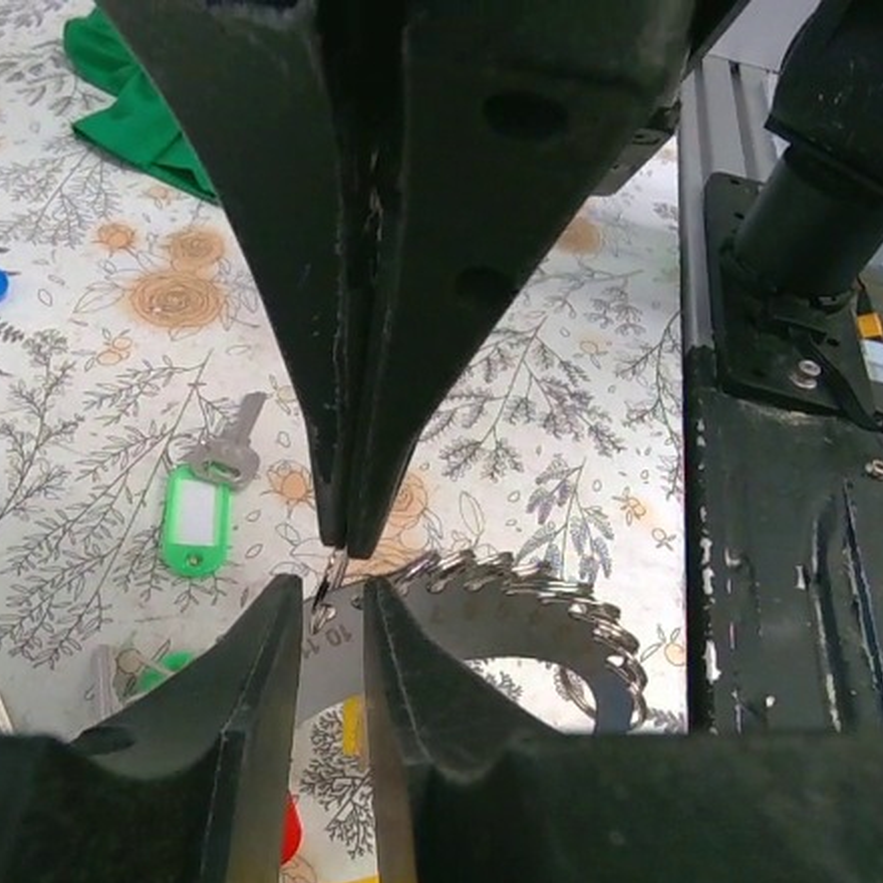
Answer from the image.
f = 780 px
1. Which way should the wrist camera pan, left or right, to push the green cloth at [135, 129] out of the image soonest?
right
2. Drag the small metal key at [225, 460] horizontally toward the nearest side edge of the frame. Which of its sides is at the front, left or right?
left
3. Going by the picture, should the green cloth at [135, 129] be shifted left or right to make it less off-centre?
right
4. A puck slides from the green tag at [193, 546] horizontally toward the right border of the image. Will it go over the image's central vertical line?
yes
